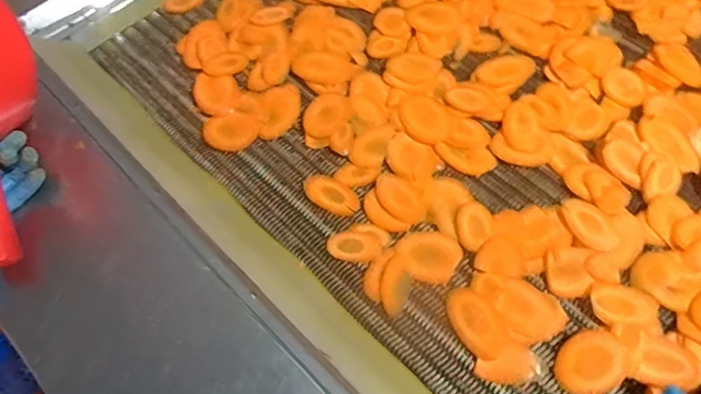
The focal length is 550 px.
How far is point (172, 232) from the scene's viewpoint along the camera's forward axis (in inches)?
22.27

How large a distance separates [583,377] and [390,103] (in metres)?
0.362

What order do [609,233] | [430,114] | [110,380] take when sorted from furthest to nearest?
1. [430,114]
2. [609,233]
3. [110,380]

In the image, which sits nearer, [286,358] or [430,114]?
[286,358]

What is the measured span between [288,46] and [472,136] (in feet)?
0.882

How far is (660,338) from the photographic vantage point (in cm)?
53.9

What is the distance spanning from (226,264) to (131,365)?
125 millimetres

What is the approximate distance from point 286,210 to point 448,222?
183 mm

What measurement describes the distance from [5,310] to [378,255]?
381 mm

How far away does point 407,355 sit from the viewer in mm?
558

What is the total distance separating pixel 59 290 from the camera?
54.0 centimetres

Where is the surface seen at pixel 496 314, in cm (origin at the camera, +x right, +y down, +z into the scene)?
(14.5, 11.7, 55.7)

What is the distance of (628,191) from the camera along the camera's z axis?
0.612 m

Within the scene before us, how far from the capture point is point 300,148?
26.17 inches

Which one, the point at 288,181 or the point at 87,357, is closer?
the point at 87,357

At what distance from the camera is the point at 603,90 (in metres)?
0.681

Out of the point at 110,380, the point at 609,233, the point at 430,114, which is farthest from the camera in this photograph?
the point at 430,114

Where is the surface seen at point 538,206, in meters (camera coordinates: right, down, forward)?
(0.205, 0.010, 0.613)

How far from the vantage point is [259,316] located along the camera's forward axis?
517 mm

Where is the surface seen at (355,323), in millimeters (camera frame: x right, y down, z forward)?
(4, 129, 566)

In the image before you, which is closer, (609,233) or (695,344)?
(695,344)

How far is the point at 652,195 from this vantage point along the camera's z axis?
2.013 feet

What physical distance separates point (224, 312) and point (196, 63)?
373 mm
